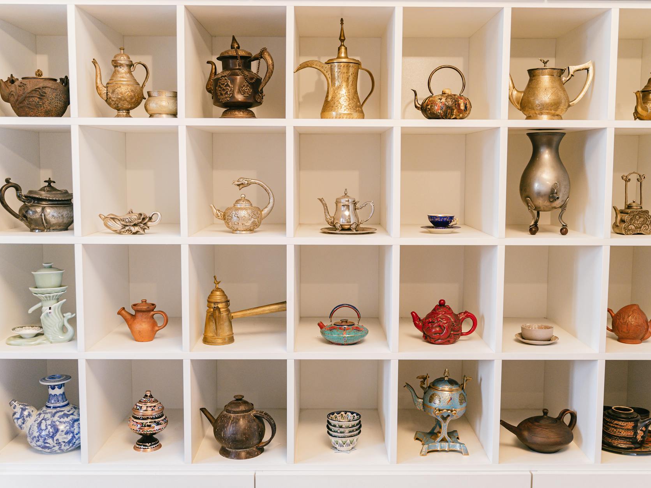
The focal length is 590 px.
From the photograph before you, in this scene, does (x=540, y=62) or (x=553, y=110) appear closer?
(x=553, y=110)

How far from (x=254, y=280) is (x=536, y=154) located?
3.48 ft

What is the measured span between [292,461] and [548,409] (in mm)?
987

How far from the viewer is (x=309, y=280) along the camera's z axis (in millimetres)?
2170

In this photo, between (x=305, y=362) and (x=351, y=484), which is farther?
(x=305, y=362)

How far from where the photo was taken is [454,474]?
174 centimetres

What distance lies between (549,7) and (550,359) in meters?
1.05

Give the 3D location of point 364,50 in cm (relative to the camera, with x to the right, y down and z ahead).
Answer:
(14, -69, 209)

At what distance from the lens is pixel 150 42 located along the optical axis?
2087 mm

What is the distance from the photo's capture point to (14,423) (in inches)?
75.7

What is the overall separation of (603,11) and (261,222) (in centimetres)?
125

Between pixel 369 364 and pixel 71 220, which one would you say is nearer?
pixel 71 220

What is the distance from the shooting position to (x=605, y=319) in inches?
68.9

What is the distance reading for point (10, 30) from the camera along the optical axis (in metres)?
1.90

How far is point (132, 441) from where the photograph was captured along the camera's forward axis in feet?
6.31

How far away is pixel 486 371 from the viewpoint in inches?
72.2

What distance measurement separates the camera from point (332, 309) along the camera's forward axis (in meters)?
2.13

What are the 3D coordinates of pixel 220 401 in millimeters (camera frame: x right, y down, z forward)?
(-391, 587, 2209)

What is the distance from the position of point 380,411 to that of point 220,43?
1407 mm

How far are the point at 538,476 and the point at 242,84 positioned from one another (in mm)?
1473

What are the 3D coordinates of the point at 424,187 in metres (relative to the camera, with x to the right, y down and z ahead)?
(0.36, -0.20, 2.14)
